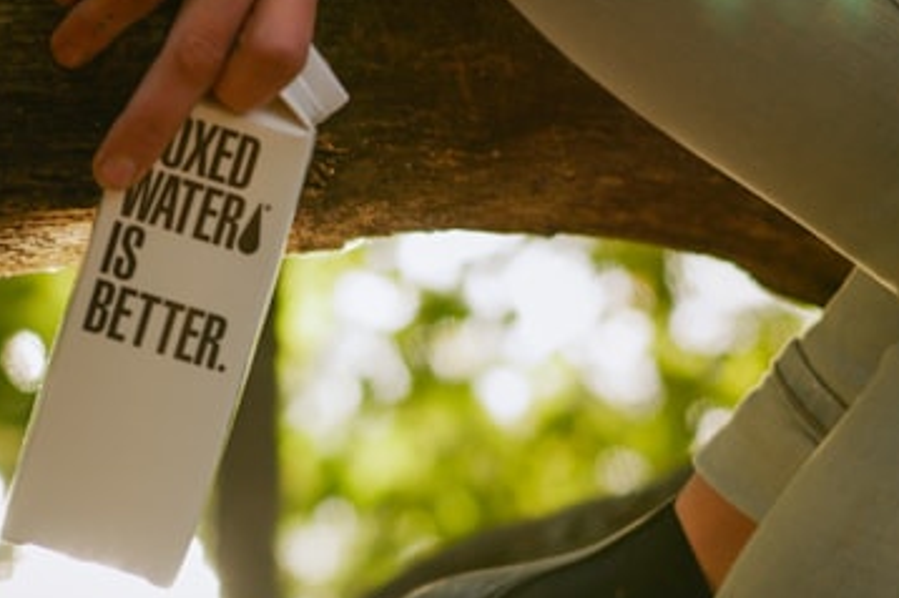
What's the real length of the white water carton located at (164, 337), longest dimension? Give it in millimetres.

185 mm

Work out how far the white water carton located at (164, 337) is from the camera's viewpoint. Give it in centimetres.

112 cm

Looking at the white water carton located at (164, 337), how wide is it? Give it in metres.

0.06 m

